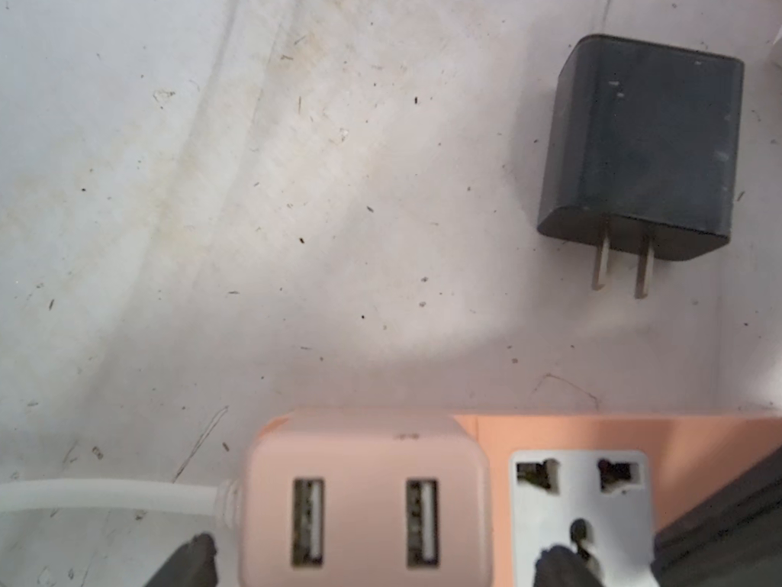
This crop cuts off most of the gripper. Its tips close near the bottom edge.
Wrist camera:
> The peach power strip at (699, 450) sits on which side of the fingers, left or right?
right
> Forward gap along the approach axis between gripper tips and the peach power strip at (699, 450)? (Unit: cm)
3.1 centimeters
